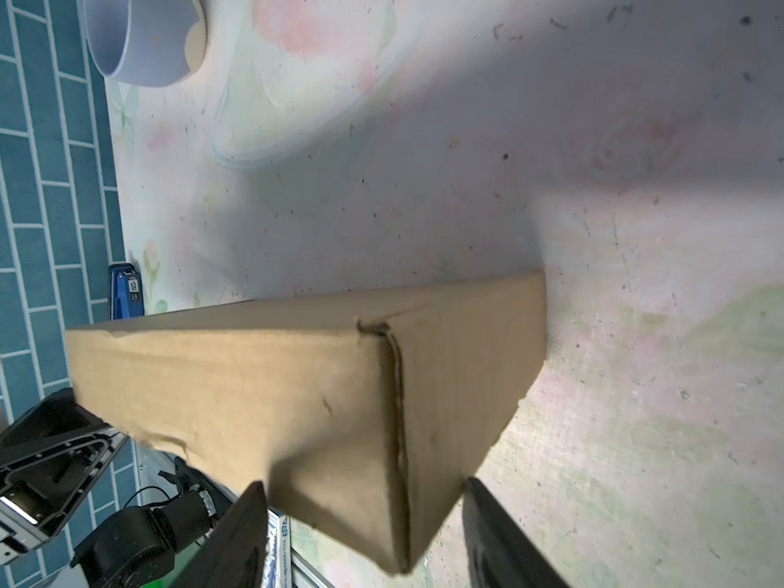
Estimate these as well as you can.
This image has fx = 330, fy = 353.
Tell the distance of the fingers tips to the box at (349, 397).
roughly 0.04 m
